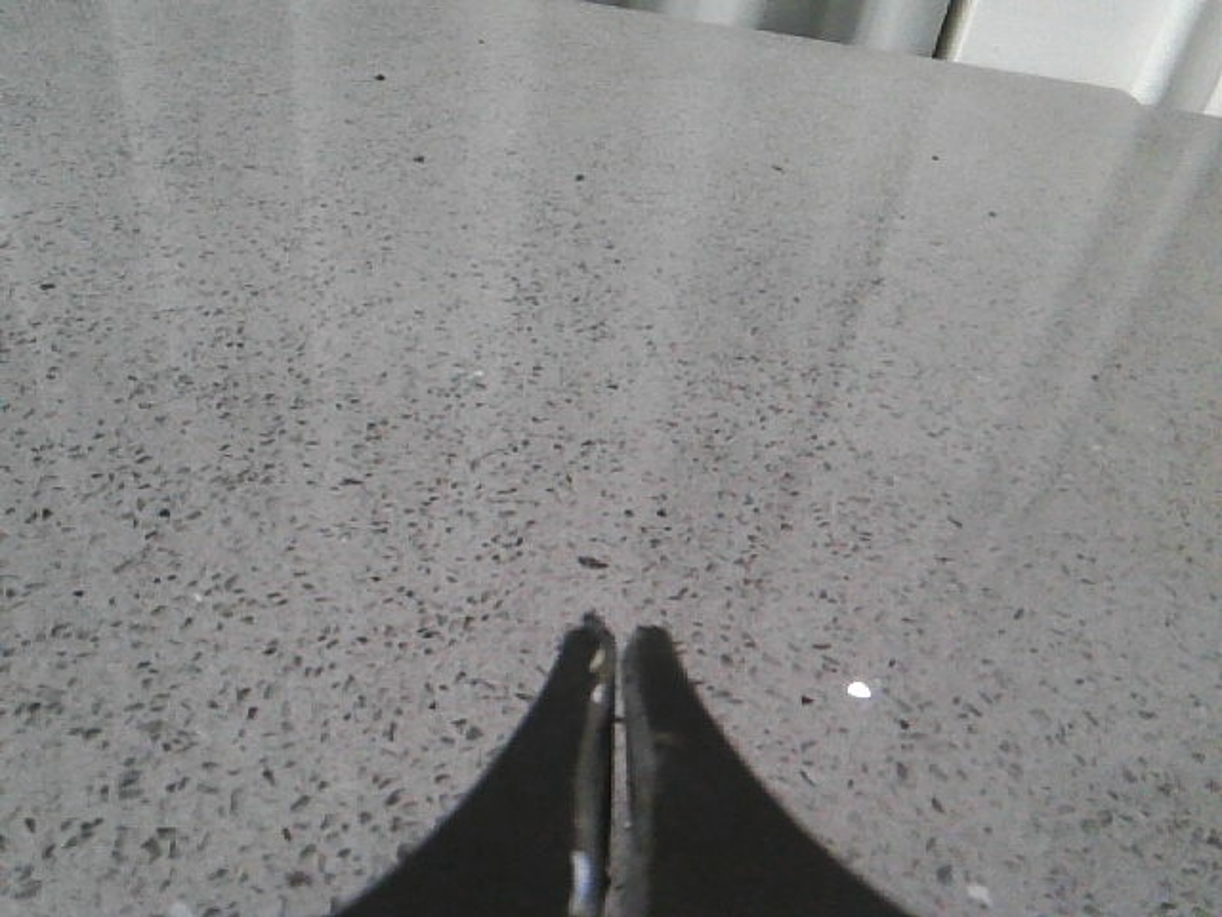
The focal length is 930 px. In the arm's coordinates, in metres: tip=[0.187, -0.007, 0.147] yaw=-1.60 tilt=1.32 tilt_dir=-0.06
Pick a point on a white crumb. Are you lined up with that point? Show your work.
White crumb: pixel (858, 690)
Where the gripper would land if lowered vertically: (593, 871)
Offset right in the picture ≈ 0.050 m
Offset up in the picture ≈ 0.037 m
Picture right, in the arm's axes = (cos(yaw), sin(yaw)) = (cos(-1.60), sin(-1.60)) = (-0.029, -1.000)
Picture up, in the arm's axes = (-sin(yaw), cos(yaw)) = (1.000, -0.029)
Move = offset right × picture right + offset up × picture up = 0.050 × (-0.029, -1.000) + 0.037 × (1.000, -0.029) = (0.036, -0.051) m
Goal = tip + move = (0.187, -0.007) + (0.036, -0.051) = (0.223, -0.058) m
Length of the move = √(0.036² + (-0.051)²) = 0.062 m
Lined up (within 0.02 m)? 0.062 ≥ 0.02, so no
